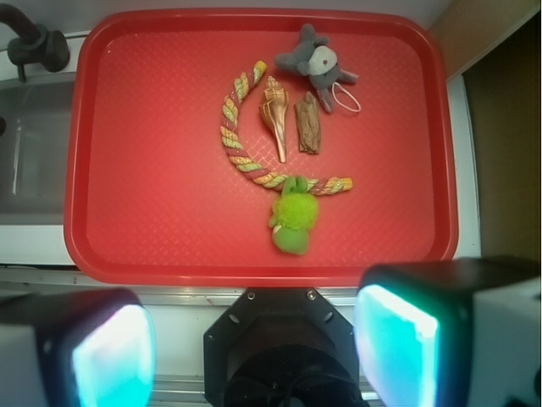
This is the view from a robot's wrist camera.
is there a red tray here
Yes
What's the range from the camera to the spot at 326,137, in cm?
Roughly 30.2 cm from the viewpoint.
